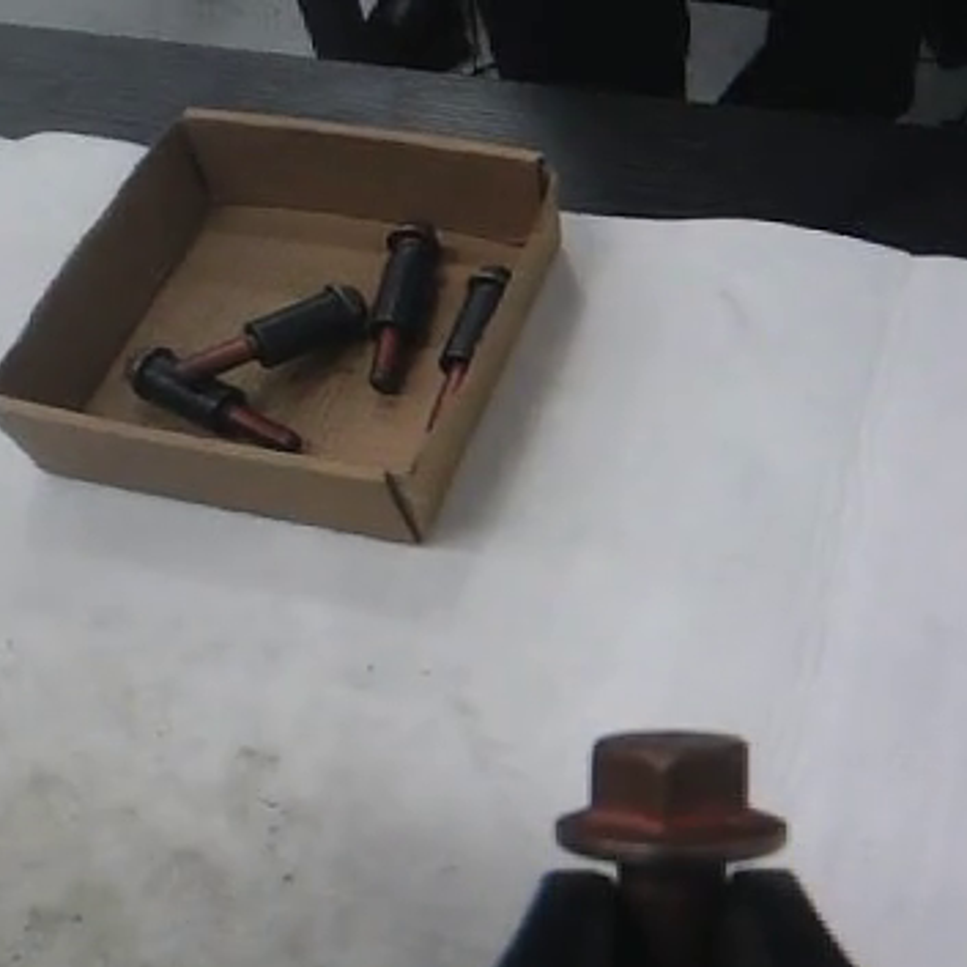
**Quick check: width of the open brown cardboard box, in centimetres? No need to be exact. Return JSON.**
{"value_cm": 17}

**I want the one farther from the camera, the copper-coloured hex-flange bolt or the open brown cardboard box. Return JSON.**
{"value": "open brown cardboard box"}

